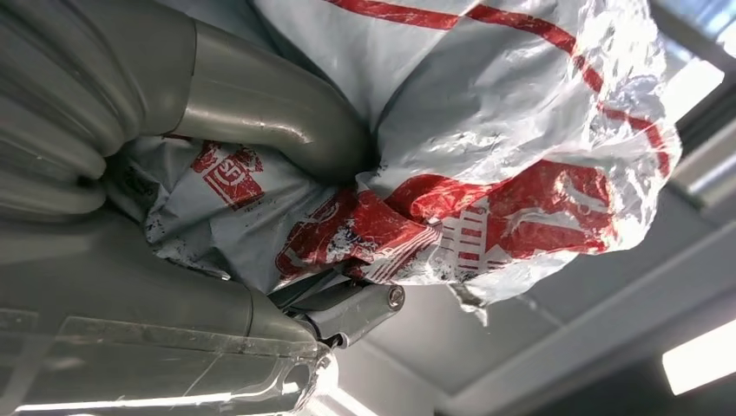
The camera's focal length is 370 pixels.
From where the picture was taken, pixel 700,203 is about 248.5 cm away.
